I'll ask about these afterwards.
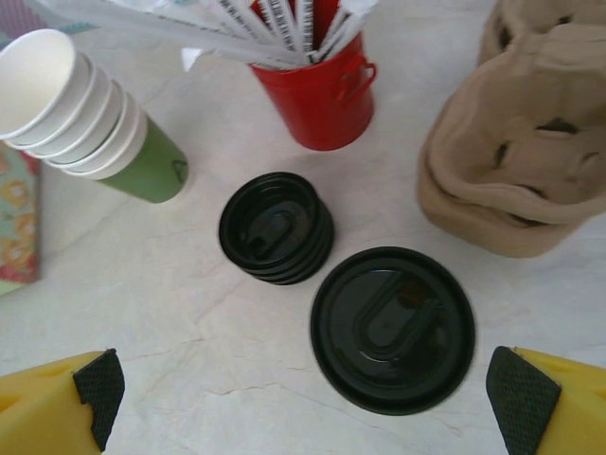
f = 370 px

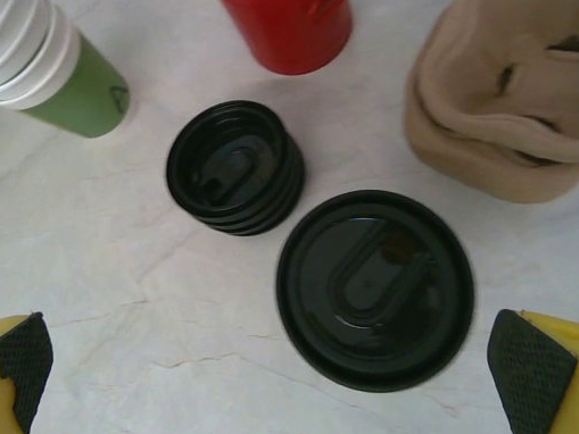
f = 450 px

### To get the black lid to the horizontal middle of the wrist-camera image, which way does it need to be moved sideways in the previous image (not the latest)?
Left

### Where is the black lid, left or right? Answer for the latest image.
Right

